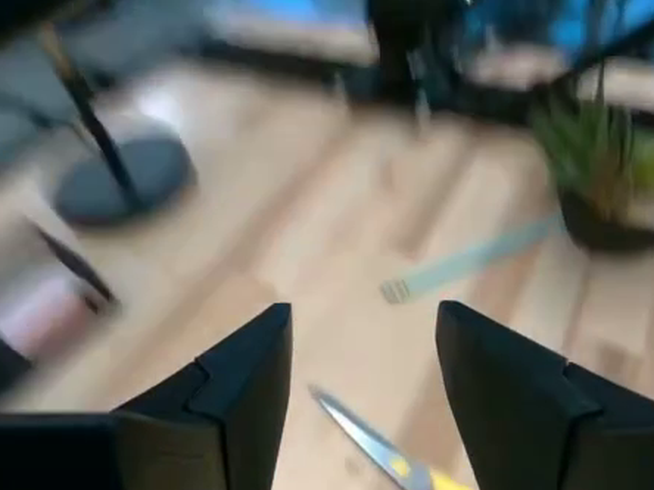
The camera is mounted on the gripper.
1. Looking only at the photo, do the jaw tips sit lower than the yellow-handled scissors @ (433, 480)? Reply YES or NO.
NO.
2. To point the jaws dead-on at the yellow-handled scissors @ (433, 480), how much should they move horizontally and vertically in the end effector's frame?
Right by 0.056 m, down by 0.180 m.
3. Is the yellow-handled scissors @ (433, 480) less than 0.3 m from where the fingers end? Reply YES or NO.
YES.
